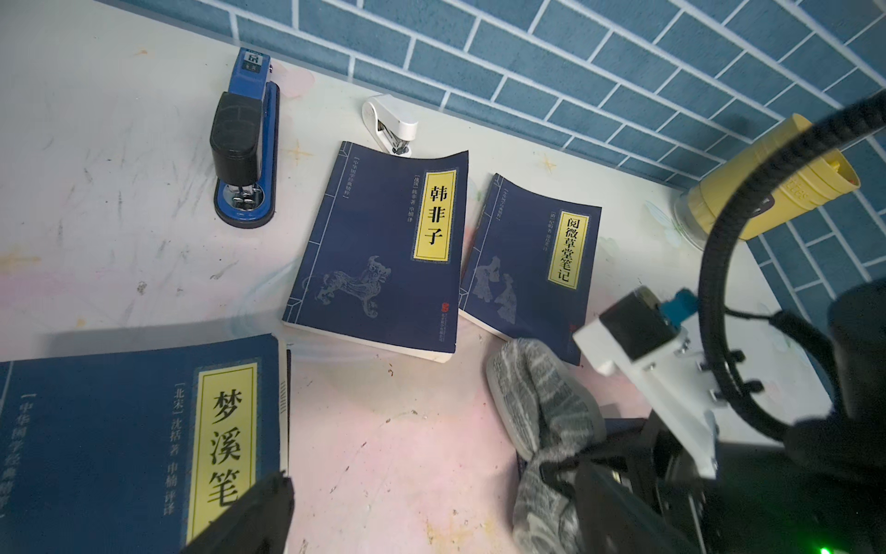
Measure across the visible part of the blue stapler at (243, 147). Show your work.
True size ≈ 14.6 cm
Edge pixels: (240, 227), (247, 49)
Size in pixels = sqrt((247 - 240)^2 + (227 - 49)^2) = 178 px
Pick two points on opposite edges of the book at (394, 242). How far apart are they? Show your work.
True size ≈ 12.6 cm
Edge pixels: (314, 224), (461, 258)
Size in pixels = sqrt((461 - 314)^2 + (258 - 224)^2) = 151 px
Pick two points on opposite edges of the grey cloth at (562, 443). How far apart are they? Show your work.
True size ≈ 6.3 cm
Edge pixels: (517, 451), (604, 437)
Size in pixels = sqrt((604 - 517)^2 + (451 - 437)^2) = 88 px
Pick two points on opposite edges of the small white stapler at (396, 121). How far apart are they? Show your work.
True size ≈ 4.7 cm
Edge pixels: (373, 136), (412, 113)
Size in pixels = sqrt((412 - 373)^2 + (136 - 113)^2) = 45 px
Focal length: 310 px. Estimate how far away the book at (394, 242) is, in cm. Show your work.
Distance from the camera = focal length * true size / size in pixels = 310 * 12.6 / 151 = 25.9 cm
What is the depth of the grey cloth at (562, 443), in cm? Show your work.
Distance from the camera = focal length * true size / size in pixels = 310 * 6.3 / 88 = 22.2 cm
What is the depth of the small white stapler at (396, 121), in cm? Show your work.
Distance from the camera = focal length * true size / size in pixels = 310 * 4.7 / 45 = 32.4 cm
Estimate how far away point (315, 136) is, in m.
0.302
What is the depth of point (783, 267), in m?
0.563
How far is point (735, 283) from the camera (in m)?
0.498
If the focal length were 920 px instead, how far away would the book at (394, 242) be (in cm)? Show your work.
Distance from the camera = focal length * true size / size in pixels = 920 * 12.6 / 151 = 76.8 cm
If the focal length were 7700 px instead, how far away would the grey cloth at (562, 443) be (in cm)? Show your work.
Distance from the camera = focal length * true size / size in pixels = 7700 * 6.3 / 88 = 551.2 cm
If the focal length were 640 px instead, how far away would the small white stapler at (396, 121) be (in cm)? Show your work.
Distance from the camera = focal length * true size / size in pixels = 640 * 4.7 / 45 = 66.8 cm
